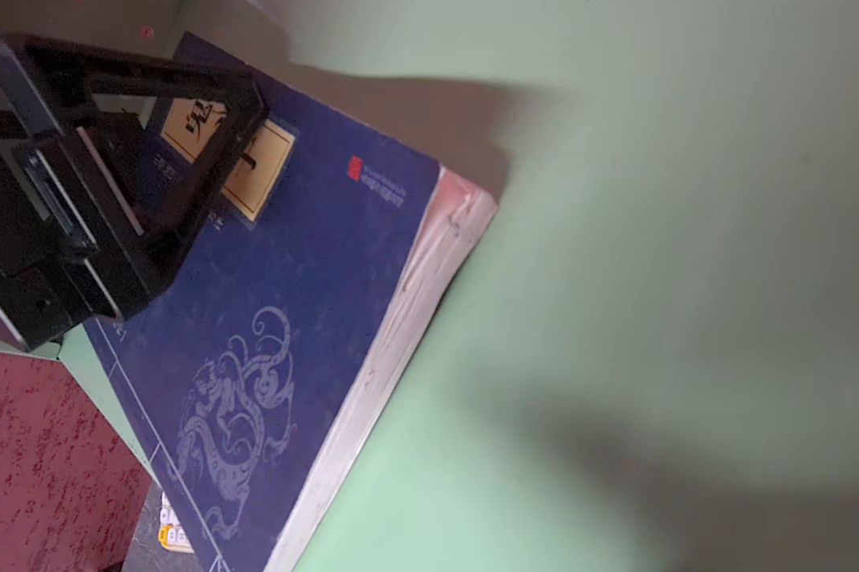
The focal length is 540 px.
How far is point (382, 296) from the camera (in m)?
0.137
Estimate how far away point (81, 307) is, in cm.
15.1
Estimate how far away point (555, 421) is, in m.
0.121
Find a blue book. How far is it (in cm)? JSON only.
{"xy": [256, 366], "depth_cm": 16.2}
